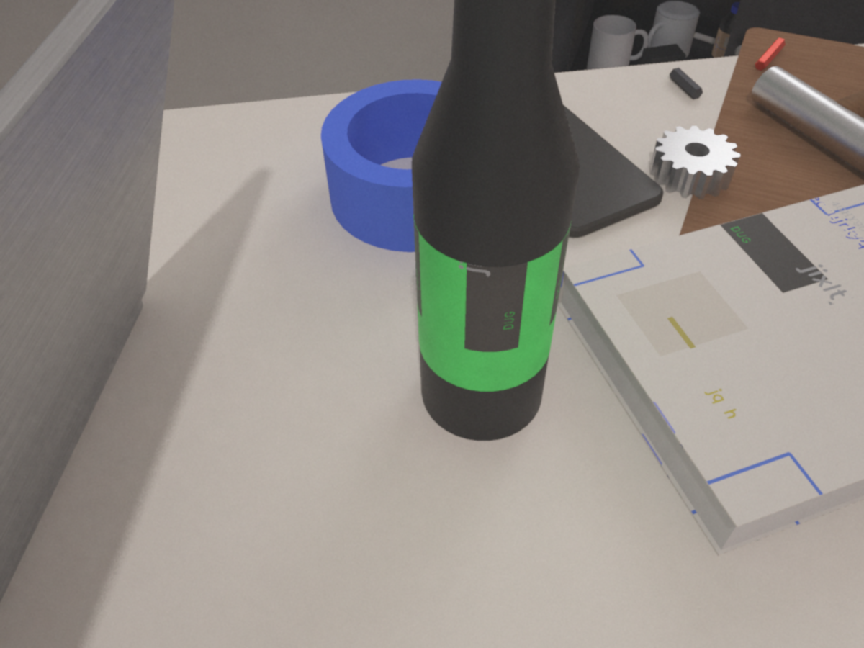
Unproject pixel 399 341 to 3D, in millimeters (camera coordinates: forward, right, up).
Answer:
(394, -17, -9)

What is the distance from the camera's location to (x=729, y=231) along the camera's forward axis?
1.329 ft

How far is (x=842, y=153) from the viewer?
1.563 ft

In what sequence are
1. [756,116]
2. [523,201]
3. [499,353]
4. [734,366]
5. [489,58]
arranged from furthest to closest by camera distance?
1. [756,116]
2. [734,366]
3. [499,353]
4. [523,201]
5. [489,58]

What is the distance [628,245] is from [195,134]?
30.3 centimetres

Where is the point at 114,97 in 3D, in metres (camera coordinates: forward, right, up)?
(0.248, -0.105, 0.075)

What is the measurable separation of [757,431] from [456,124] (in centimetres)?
19.1

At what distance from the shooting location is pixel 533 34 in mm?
218

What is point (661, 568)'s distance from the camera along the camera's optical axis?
0.311m

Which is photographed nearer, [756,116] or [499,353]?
[499,353]

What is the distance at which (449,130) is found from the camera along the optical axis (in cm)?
24.2

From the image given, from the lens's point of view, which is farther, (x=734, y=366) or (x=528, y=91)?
(x=734, y=366)

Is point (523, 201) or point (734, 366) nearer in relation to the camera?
point (523, 201)

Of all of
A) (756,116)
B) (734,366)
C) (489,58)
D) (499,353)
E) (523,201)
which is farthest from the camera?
(756,116)

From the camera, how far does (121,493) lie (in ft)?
1.108

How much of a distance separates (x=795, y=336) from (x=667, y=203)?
0.449 feet

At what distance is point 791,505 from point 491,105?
0.654 ft

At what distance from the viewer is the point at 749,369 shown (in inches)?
13.53

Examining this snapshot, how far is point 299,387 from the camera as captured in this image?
1.231 ft

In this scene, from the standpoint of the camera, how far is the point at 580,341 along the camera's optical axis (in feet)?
1.286

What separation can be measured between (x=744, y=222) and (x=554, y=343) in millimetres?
127

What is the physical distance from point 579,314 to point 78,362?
0.237 meters

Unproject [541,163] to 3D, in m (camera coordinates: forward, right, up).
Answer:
(0.243, 0.036, 0.052)
